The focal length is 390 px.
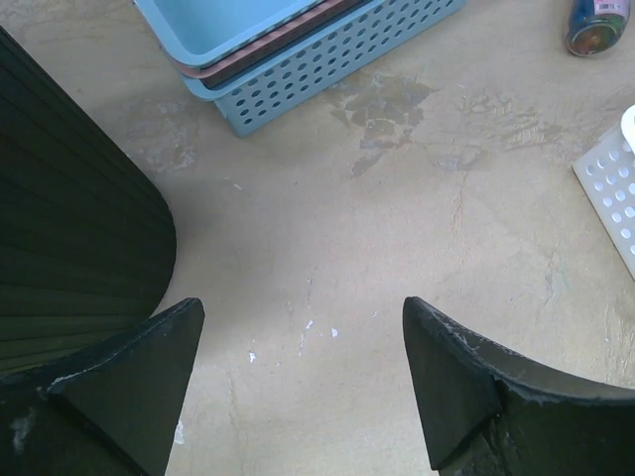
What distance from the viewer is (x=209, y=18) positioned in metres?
0.388

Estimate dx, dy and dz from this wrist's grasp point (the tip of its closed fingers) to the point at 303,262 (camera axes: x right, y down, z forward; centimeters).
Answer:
(-0.9, -0.7, 18.8)

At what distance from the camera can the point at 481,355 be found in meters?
0.088

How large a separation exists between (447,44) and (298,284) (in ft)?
0.915

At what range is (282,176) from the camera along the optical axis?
0.355 m

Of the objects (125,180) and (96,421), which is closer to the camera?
(96,421)

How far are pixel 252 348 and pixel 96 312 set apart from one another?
12.1 cm

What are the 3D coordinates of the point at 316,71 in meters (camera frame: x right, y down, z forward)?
(-0.006, -0.148, 0.335)

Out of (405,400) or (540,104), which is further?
(540,104)

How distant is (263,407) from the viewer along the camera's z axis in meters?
0.311

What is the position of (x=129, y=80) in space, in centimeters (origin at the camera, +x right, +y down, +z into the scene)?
(-19.4, -16.1, 38.3)

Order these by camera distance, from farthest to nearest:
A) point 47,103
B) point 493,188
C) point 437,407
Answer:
1. point 493,188
2. point 47,103
3. point 437,407

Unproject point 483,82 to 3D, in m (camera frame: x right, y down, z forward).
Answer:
(0.156, -0.153, 0.369)

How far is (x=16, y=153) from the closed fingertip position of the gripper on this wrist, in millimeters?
146

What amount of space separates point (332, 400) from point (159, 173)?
0.839 ft

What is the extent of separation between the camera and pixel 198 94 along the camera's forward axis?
28.3 centimetres

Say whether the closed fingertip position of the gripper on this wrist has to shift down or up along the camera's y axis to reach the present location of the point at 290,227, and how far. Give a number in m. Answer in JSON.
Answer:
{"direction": "up", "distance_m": 0.037}

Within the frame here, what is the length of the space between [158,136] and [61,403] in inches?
13.66

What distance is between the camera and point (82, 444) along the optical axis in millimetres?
73

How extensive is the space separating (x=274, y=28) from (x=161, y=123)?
16.6cm

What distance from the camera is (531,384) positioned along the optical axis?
6.7cm

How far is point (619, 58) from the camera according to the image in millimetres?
370

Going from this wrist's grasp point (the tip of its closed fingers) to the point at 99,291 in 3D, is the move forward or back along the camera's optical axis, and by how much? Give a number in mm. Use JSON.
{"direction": "forward", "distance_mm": 99}

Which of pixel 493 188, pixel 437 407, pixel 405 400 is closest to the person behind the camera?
pixel 437 407

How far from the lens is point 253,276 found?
0.335 metres

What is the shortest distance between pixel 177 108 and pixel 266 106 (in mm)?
101

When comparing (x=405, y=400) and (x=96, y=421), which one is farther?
(x=405, y=400)
